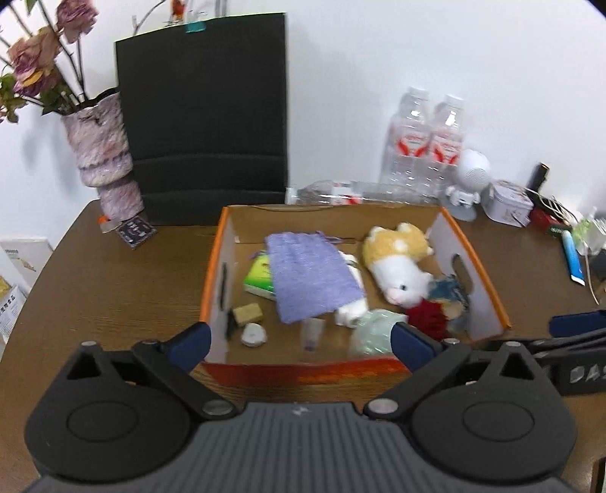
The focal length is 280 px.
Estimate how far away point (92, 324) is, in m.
0.308
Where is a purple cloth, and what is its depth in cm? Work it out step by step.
Location: (311, 277)
Endpoints: (272, 280), (346, 263)
Size in pixels = √((346 − 272)² + (280 − 263)²) = 76 px
Real size ≈ 9.2 cm
Depth = focal length × real size ÷ size in pixels = 280 × 9.2 ÷ 76 = 33.9 cm
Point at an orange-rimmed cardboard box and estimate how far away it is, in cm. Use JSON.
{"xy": [489, 288], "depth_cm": 28.5}
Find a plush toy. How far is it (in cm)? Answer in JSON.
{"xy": [398, 266], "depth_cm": 33.4}
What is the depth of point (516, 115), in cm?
38.9
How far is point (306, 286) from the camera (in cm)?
33.0
